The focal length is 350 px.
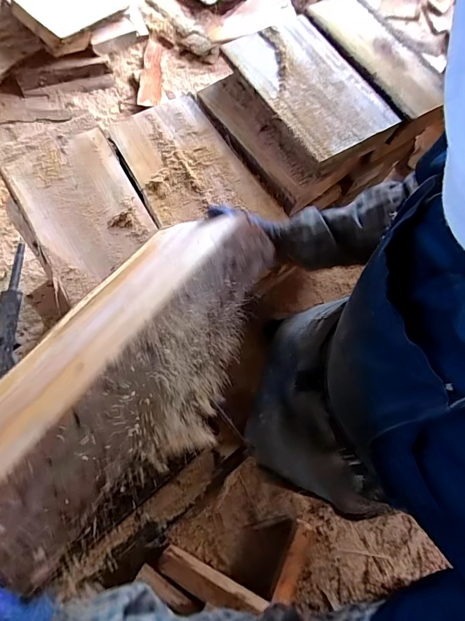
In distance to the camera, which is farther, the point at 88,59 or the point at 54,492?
the point at 88,59

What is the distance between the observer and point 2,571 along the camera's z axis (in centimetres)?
29.8

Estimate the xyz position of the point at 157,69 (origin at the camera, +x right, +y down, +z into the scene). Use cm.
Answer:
(-42.0, -134.0, 189.3)

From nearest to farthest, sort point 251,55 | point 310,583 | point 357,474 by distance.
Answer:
point 357,474
point 251,55
point 310,583

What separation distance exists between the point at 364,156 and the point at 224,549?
1329 mm

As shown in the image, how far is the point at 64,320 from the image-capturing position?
0.524m

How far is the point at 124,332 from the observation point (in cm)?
41.4

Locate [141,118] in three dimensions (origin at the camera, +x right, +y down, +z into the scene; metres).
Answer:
(-0.258, -0.543, 0.965)

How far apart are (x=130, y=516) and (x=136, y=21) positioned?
97.50 inches

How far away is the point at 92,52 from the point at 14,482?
2218mm

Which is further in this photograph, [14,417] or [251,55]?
[251,55]

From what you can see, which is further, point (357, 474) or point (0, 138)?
point (0, 138)

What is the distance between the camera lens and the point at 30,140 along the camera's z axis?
3.005 feet

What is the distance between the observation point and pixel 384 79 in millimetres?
944

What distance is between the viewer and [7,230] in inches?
62.25

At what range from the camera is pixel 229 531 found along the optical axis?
1.257 metres

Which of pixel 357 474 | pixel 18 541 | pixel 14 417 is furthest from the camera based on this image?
pixel 357 474

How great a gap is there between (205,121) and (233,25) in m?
1.316

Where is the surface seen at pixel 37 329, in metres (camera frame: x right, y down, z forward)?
(-0.828, 0.079, 1.469)

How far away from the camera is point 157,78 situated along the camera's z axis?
185.9 centimetres

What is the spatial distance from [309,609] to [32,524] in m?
1.272

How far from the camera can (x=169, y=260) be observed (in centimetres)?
52.6

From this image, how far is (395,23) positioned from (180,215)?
6.447ft
